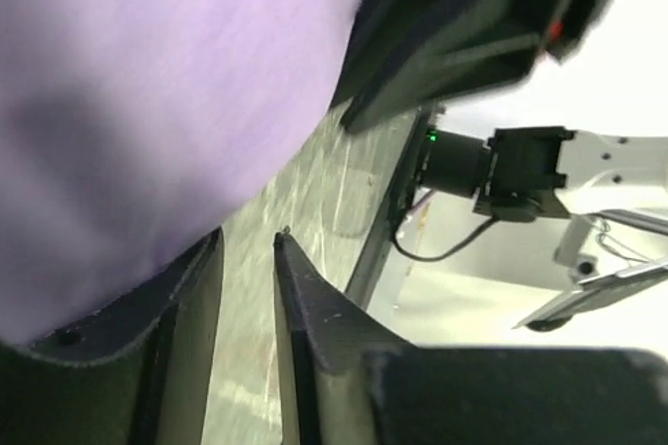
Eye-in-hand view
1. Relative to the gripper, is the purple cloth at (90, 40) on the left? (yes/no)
Yes.
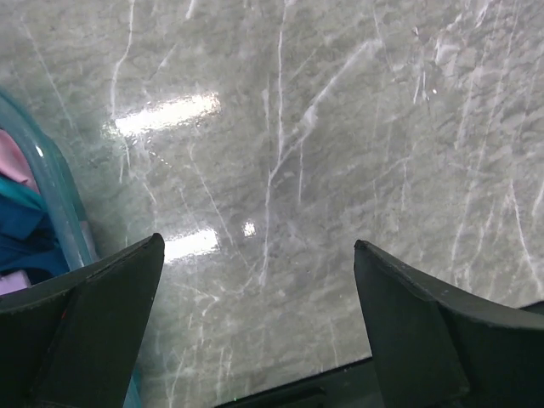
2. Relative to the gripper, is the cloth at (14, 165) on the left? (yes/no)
Yes.
